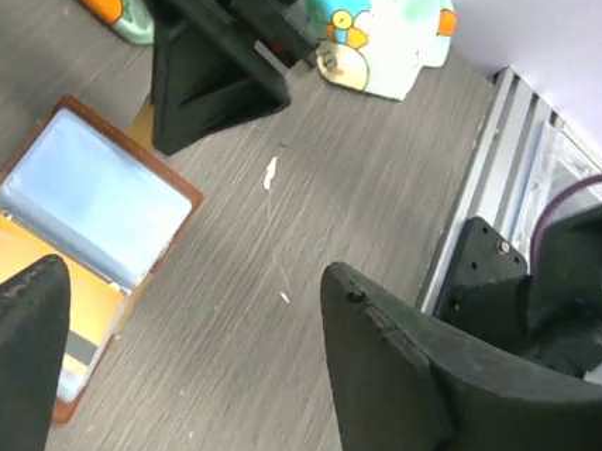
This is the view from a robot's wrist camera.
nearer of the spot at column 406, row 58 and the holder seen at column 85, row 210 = holder seen at column 85, row 210
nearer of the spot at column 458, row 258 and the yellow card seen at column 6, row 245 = yellow card seen at column 6, row 245
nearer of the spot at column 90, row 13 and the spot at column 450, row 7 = spot at column 90, row 13
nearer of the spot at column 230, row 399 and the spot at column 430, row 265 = spot at column 230, row 399
